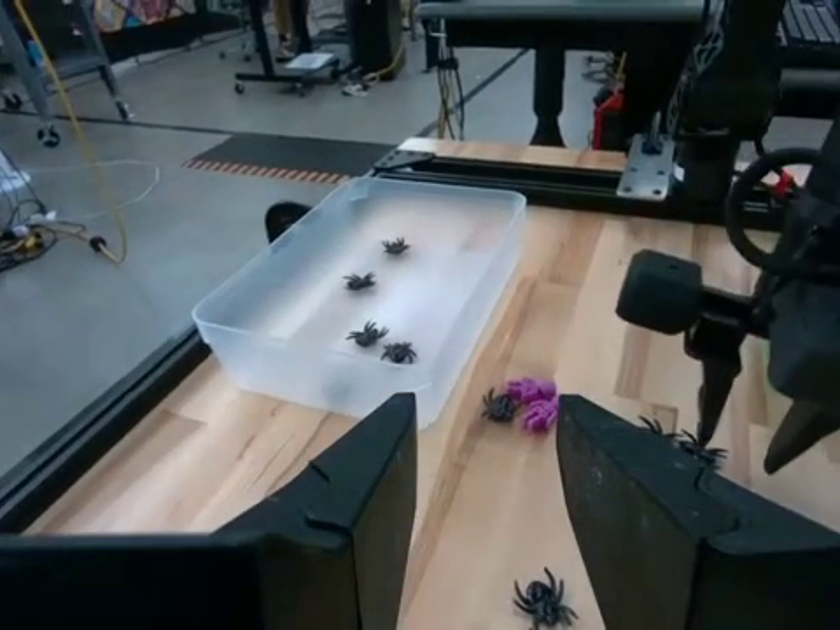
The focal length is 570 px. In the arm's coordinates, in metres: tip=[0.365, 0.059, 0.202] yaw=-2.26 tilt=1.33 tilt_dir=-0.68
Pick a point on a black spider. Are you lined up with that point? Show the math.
Black spider: at (499, 406)
Where the gripper would land if lowered straight down: below the picture
Offset right in the picture ~ 0.024 m
Offset up in the picture ~ 0.210 m
Picture right, in the arm's axes = (cos(yaw), sin(yaw)) = (cos(-2.26), sin(-2.26)) = (-0.636, -0.772)
Picture up, in the arm's axes = (-sin(yaw), cos(yaw)) = (0.772, -0.636)
Move = offset right * picture right + offset up * picture up = 0.024 * (-0.636, -0.772) + 0.210 * (0.772, -0.636) = (0.147, -0.152) m
Goal = tip + move = (0.365, 0.059) + (0.147, -0.152) = (0.512, -0.093) m
Length of the move = sqrt(0.147**2 + (-0.152)**2) = 0.211 m
Lined up (within 0.02 m)? 0.211 >= 0.02, so no
